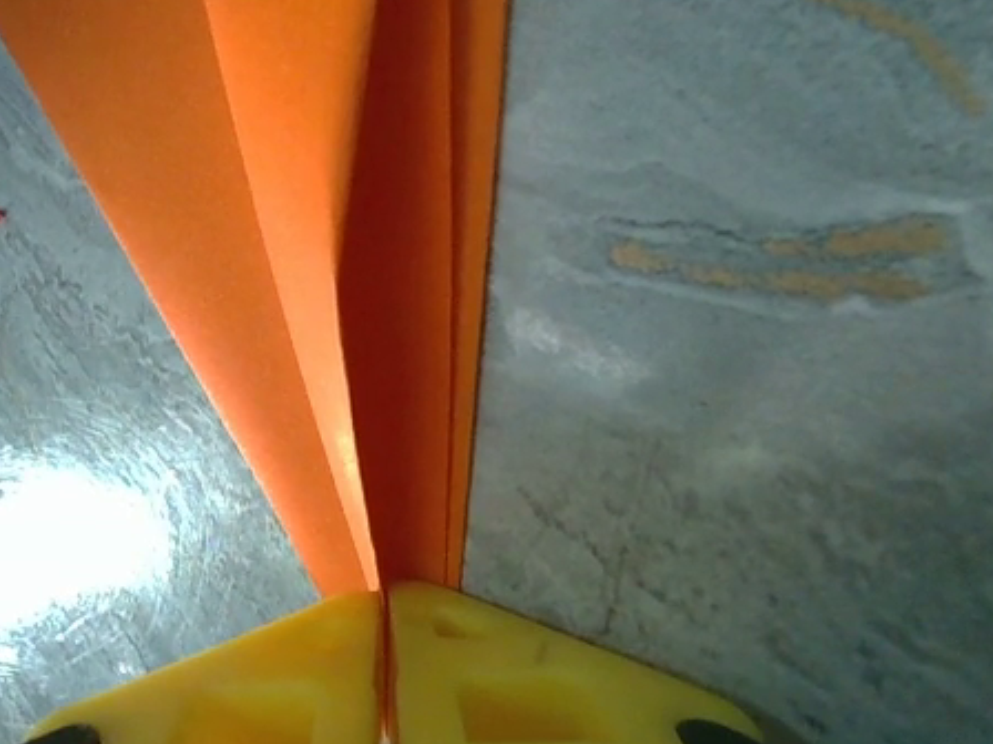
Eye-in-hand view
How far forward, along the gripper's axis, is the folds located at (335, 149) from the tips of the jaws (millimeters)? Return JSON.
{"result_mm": 11}
